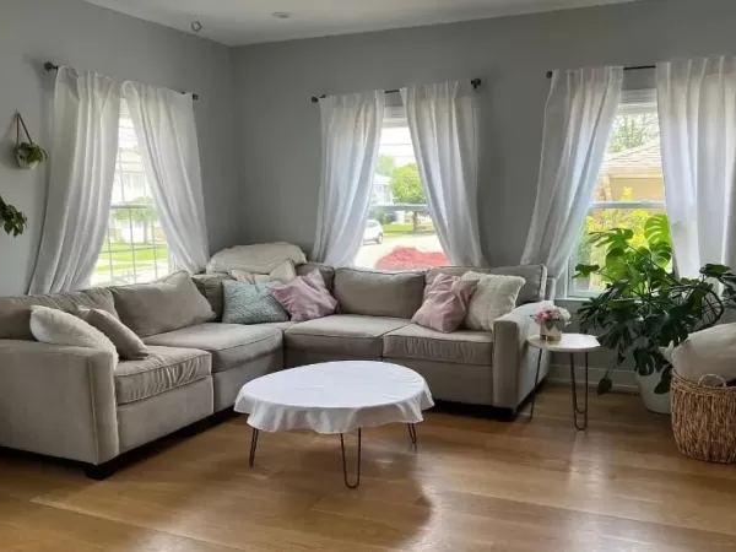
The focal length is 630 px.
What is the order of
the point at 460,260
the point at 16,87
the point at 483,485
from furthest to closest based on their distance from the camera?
the point at 460,260 → the point at 16,87 → the point at 483,485

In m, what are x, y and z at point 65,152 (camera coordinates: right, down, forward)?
(-1.85, -0.76, 3.99)

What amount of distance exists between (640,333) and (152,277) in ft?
11.3

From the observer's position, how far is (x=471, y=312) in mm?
4033

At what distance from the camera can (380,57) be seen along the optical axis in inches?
191

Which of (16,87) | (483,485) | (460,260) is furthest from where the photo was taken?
(460,260)

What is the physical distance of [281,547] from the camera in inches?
95.2

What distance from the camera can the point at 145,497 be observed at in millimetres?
2888

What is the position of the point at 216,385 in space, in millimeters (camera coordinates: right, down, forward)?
(-880, 640, 3741)

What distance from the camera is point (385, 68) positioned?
4.84m

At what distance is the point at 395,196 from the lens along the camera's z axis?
507 centimetres

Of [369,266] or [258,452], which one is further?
[369,266]

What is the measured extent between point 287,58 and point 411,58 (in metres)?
1.10

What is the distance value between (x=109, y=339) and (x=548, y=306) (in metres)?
2.57

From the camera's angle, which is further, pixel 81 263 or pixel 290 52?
pixel 290 52

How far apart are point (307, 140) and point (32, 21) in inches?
80.8

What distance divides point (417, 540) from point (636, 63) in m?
3.29

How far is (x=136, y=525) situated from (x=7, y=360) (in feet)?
3.75

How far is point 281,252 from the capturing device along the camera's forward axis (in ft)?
16.6

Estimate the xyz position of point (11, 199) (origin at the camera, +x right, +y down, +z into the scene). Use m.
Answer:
(-2.05, -0.44, 3.77)

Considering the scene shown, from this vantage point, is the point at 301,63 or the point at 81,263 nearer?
the point at 81,263

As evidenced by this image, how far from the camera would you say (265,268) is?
497cm

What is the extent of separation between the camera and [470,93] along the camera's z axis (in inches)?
176
